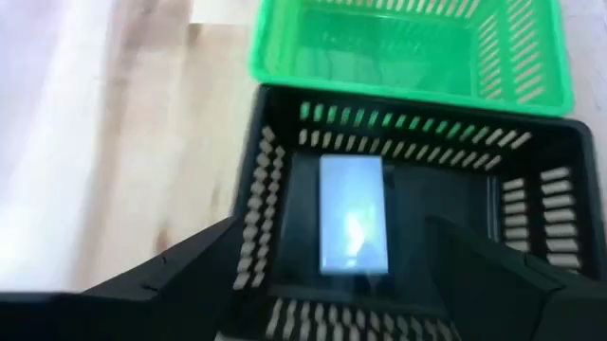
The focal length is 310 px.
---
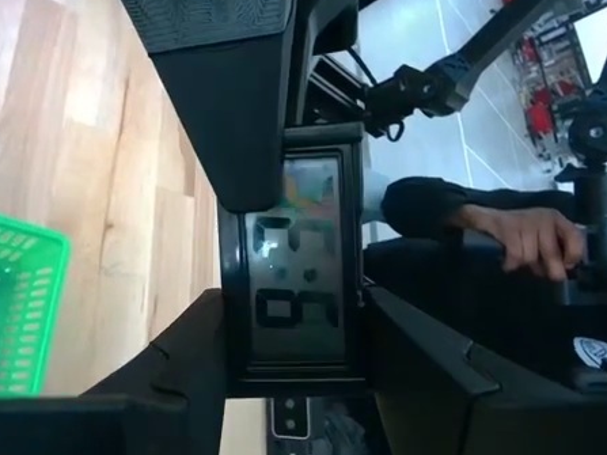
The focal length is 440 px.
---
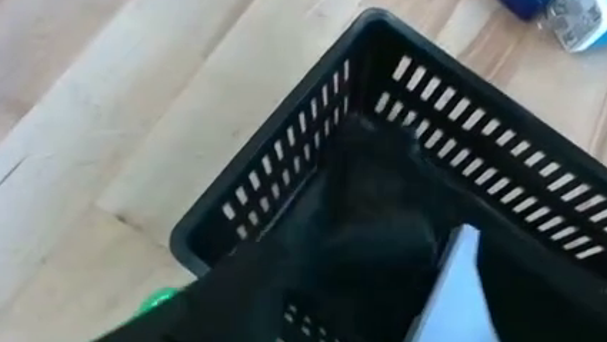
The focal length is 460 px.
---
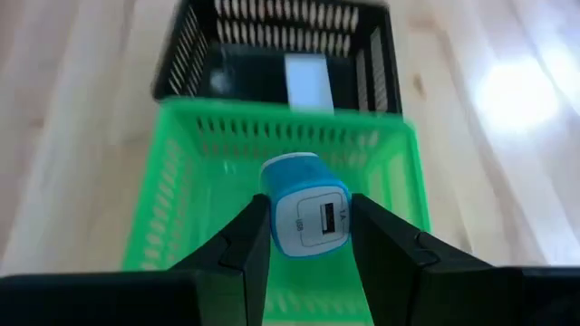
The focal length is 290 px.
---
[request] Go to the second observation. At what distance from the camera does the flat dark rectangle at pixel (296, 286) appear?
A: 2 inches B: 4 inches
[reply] B
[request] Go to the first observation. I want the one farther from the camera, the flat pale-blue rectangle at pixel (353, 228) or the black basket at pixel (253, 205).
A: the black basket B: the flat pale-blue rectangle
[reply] B
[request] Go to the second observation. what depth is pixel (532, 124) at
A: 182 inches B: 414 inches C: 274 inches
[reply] A
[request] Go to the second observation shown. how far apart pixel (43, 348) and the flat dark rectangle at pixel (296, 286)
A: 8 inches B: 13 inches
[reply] A
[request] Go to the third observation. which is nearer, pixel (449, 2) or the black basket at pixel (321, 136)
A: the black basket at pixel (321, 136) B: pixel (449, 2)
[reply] A
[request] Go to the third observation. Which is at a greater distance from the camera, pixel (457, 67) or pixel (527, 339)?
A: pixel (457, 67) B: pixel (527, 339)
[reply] A
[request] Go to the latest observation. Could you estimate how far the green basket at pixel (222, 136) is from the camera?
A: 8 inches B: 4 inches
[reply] A
